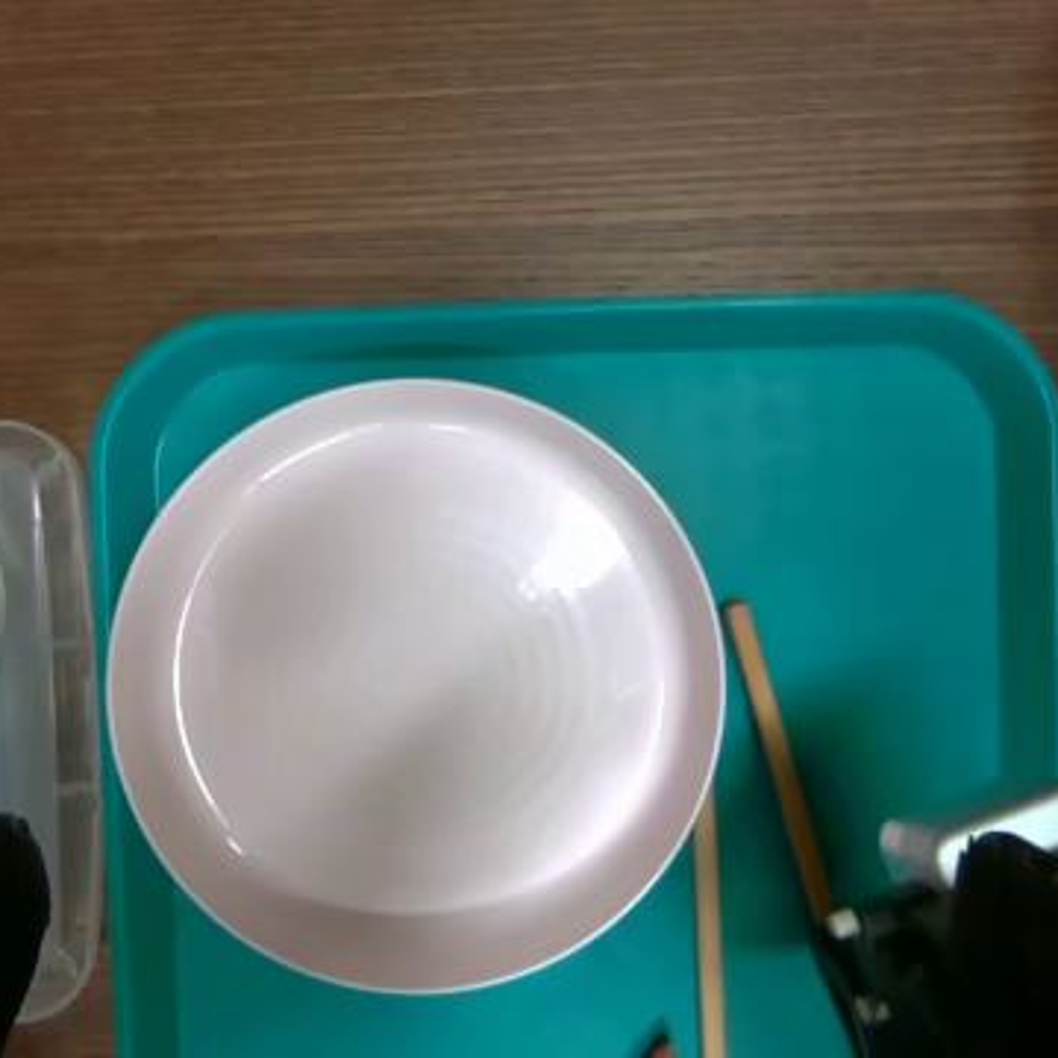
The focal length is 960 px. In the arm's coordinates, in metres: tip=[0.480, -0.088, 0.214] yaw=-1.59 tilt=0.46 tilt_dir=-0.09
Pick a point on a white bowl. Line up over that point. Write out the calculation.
White bowl: at (418, 648)
Where the gripper would land: (477, 636)
Error right in the picture ~ -0.019 m
Error up in the picture ~ -0.004 m
Picture right, in the arm's axes = (cos(yaw), sin(yaw)) = (cos(-1.59), sin(-1.59)) = (-0.019, -1.000)
Picture up, in the arm's axes = (-sin(yaw), cos(yaw)) = (1.000, -0.019)
Move = error right * picture right + error up * picture up = -0.019 * (-0.019, -1.000) + (-0.004) * (1.000, -0.019) = (-0.004, 0.019) m
Goal = tip + move = (0.480, -0.088) + (-0.004, 0.019) = (0.476, -0.069) m
Distance to move = sqrt((-0.004)**2 + 0.019**2) = 0.019 m
Already lined up (within 0.02 m)? 0.019 < 0.02, so yes
